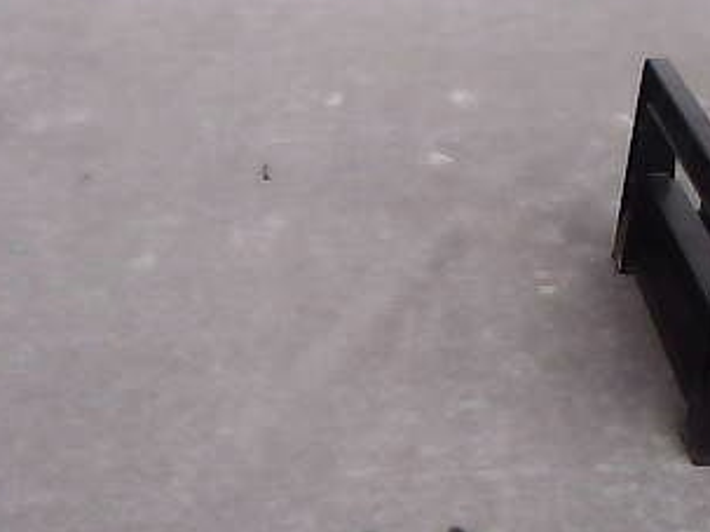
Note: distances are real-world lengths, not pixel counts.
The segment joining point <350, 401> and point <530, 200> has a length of 155 mm.
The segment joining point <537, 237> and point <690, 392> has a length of 120 mm.
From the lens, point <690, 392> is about 315 mm away.
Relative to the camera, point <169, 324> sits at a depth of 370 mm.
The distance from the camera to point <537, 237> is 421 mm.
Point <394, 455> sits 309 mm from the camera.
